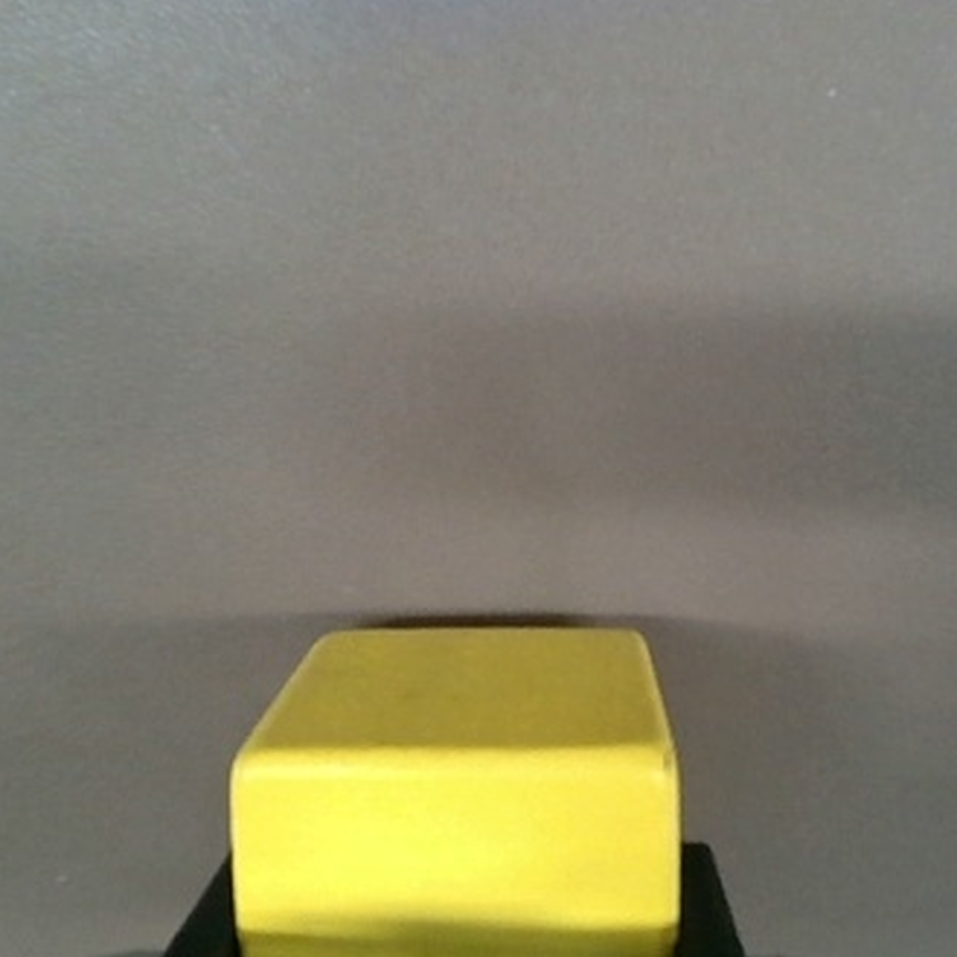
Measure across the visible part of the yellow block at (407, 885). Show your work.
Physical span ≈ 4.9 cm
Endpoints: (237, 885), (676, 885)
Span in pixels = 676 - 237 = 439 px
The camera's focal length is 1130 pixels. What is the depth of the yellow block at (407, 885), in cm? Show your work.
Distance = focal length × physical span / span in pixels = 1130 × 4.9 / 439 = 12.6 cm
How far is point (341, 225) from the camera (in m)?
0.16
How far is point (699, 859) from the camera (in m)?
0.15
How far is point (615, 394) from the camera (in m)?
0.17
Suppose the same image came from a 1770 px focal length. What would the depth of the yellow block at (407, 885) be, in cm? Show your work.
Distance = focal length × physical span / span in pixels = 1770 × 4.9 / 439 = 19.8 cm
